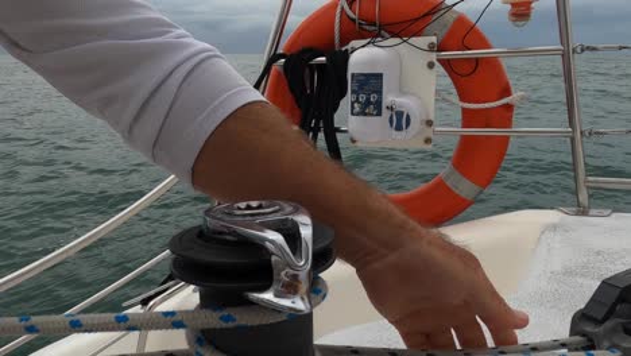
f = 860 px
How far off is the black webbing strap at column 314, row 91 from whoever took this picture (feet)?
8.4 ft
